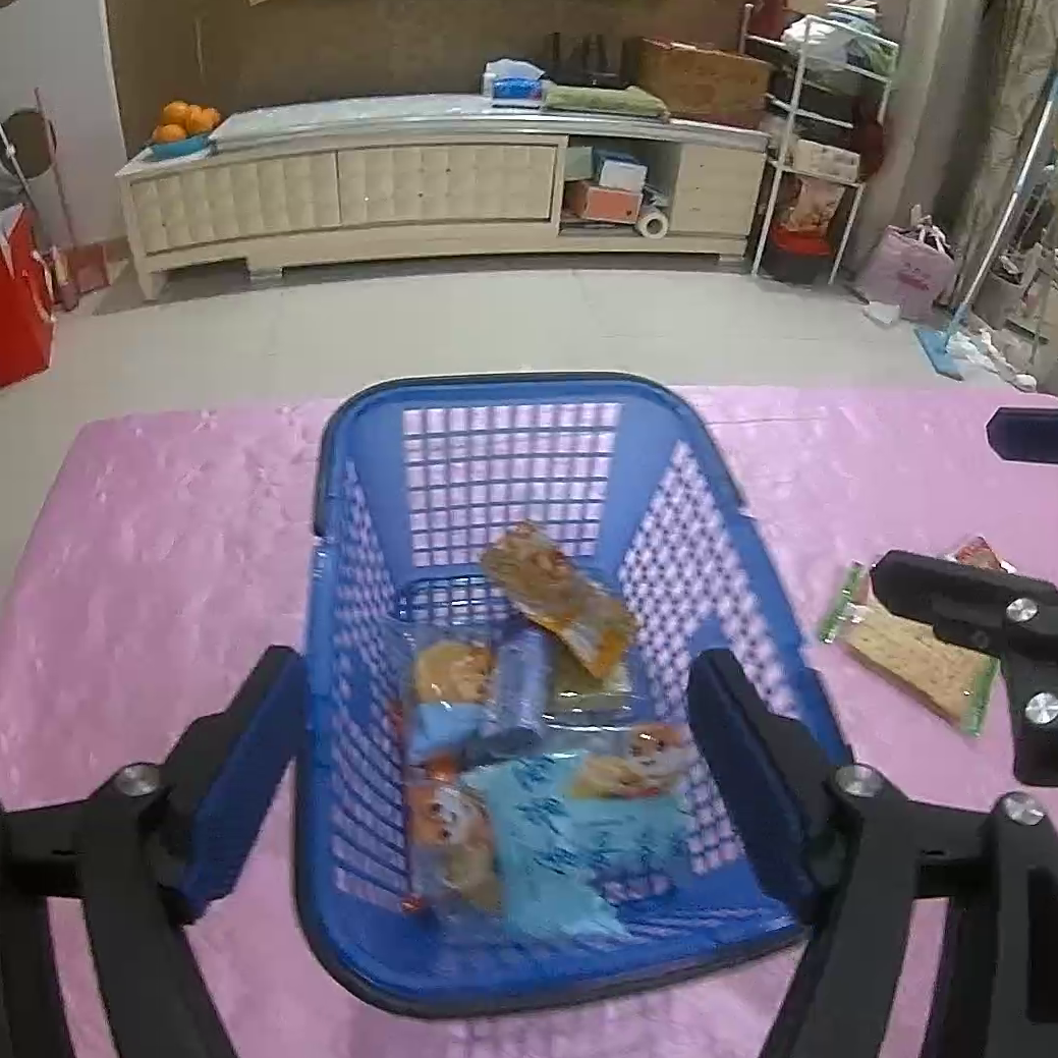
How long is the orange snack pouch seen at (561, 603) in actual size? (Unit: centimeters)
9.4
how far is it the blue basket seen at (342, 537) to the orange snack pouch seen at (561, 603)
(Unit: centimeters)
12.9
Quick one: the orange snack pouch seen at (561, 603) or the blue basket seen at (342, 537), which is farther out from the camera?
orange snack pouch
